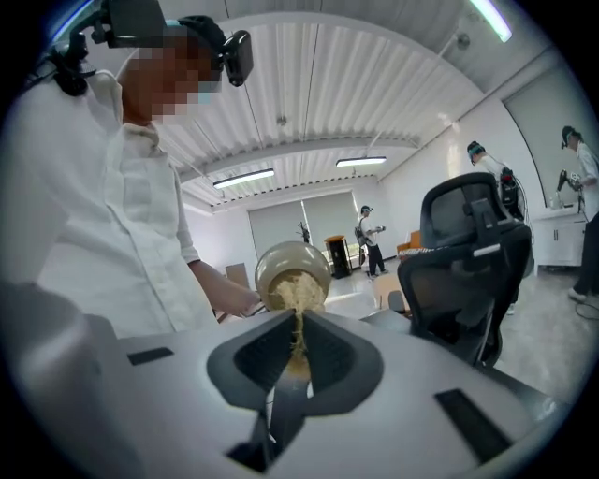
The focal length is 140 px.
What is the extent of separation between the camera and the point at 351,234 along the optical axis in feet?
13.14

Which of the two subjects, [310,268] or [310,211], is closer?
[310,268]

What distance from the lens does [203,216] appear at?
12.299 feet

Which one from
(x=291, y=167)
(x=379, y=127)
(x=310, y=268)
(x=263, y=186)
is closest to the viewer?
(x=310, y=268)

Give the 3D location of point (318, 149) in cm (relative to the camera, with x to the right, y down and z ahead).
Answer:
(29.5, -159.3, 222.2)

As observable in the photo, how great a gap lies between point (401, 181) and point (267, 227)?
405.9 centimetres

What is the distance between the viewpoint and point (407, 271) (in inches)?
14.34

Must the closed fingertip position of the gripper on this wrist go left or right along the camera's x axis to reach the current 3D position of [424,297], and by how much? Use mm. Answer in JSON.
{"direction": "right", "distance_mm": 403}

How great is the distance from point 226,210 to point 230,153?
211.5 centimetres

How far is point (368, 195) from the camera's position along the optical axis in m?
4.02

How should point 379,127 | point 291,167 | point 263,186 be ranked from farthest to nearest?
point 263,186, point 291,167, point 379,127

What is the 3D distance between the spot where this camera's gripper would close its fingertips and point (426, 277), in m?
0.45

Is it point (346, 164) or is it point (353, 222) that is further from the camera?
point (353, 222)

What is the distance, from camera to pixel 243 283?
3.69 meters

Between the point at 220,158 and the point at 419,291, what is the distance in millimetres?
2963

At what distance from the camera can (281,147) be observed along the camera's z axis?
217.5cm

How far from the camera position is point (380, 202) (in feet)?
13.14

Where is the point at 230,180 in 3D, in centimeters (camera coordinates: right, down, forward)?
(-128.6, -108.1, 228.4)

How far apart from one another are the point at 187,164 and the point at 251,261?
2784 mm

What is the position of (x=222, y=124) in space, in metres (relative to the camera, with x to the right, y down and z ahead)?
(-1.066, -1.542, 1.430)

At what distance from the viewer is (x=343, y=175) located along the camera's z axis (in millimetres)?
3844

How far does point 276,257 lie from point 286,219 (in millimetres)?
3863

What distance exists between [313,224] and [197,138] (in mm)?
3247

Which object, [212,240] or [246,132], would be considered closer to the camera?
[246,132]

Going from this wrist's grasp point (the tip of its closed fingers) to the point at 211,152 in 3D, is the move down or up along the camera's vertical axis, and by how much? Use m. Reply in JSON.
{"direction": "up", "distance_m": 1.480}

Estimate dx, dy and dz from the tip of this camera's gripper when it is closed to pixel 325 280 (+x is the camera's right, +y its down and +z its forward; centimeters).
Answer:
(3.5, -0.4, 6.0)

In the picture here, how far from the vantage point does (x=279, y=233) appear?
392.2 centimetres
